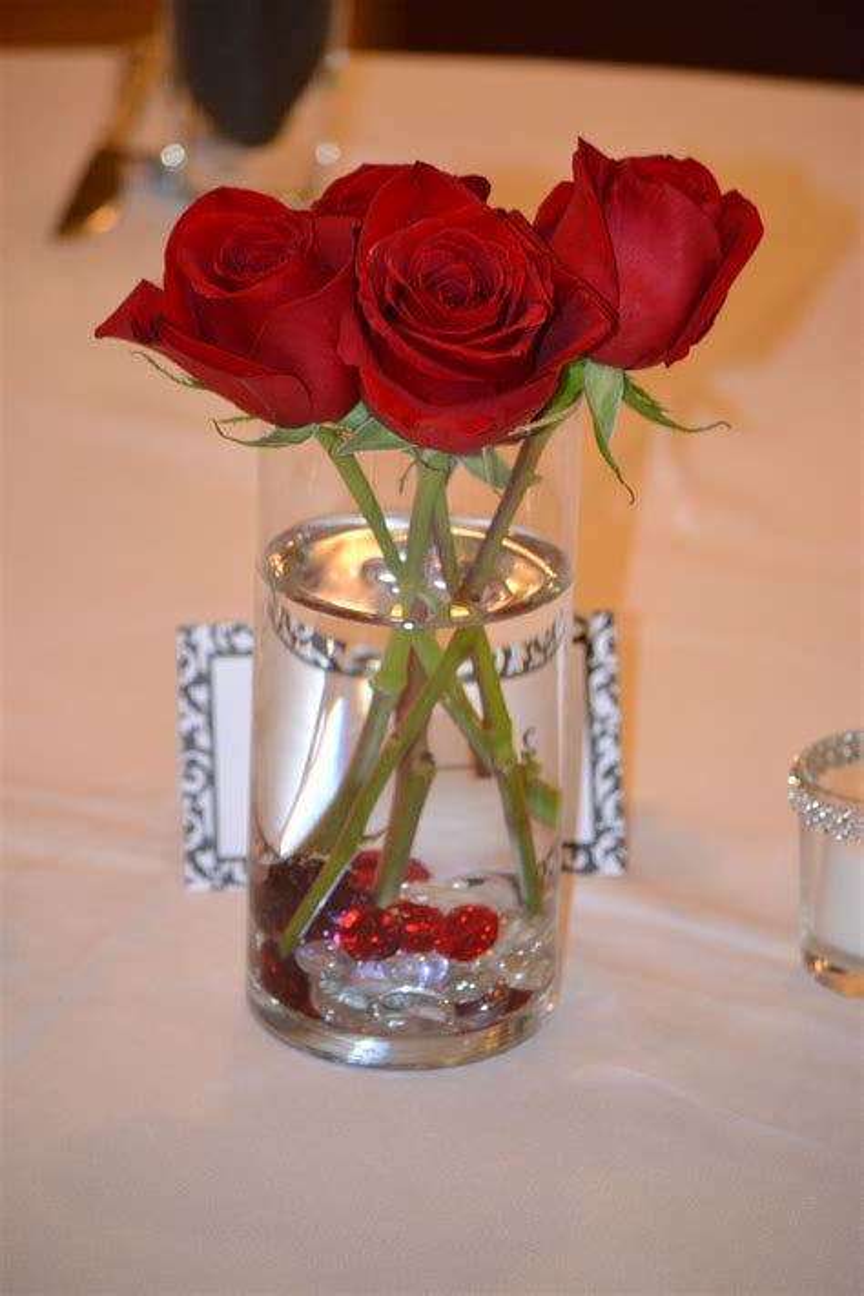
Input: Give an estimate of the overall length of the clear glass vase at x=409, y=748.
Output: approximately 18.5cm
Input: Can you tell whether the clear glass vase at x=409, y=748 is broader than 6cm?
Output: yes
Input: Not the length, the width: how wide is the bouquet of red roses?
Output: approximately 21.5cm
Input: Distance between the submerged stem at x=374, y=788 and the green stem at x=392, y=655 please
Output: approximately 4.4cm
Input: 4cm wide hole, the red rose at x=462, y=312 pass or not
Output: no
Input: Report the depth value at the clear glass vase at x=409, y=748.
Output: approximately 88.6cm
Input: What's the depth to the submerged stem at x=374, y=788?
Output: approximately 88.8cm
